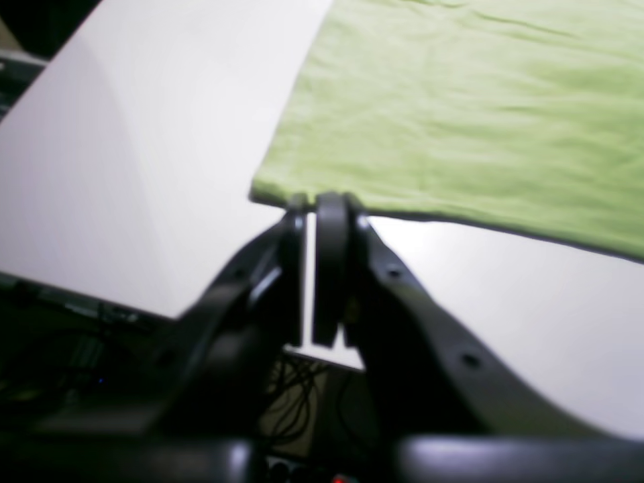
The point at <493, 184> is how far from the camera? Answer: Approximately 236 mm.
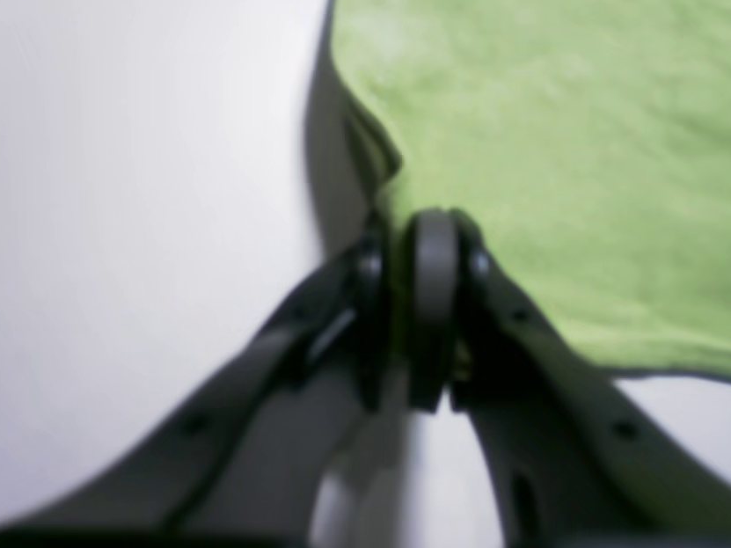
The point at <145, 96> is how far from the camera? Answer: Approximately 105 mm.
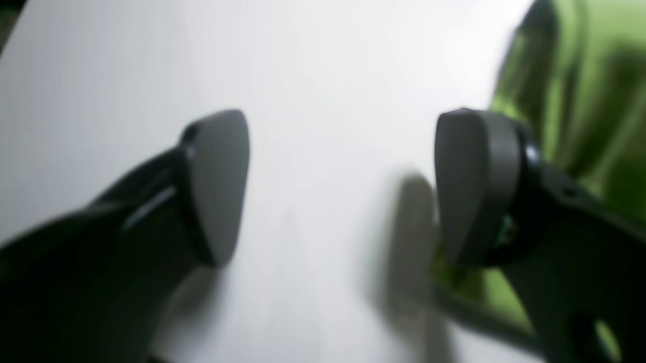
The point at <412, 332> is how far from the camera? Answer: Approximately 125 mm.
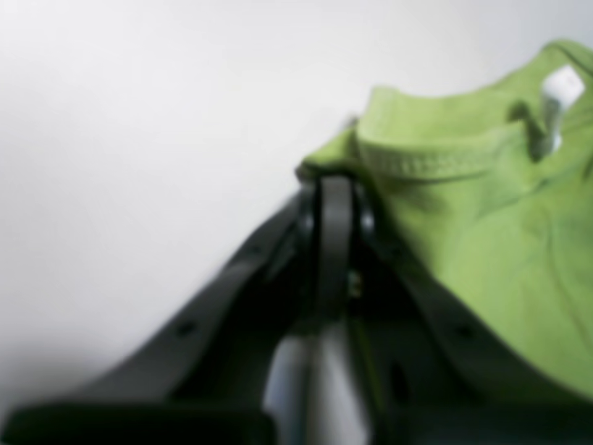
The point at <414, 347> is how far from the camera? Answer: Approximately 67 mm.
